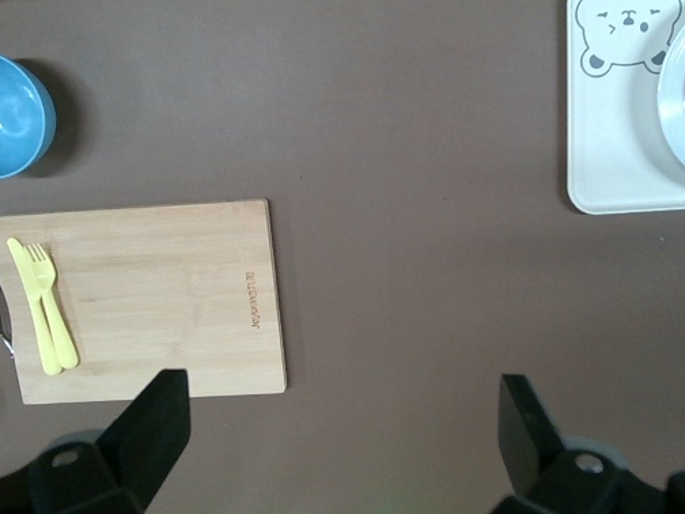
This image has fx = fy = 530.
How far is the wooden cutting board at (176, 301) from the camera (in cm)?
64.3
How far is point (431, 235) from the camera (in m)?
0.619
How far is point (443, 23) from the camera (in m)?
0.578
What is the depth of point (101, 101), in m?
0.597
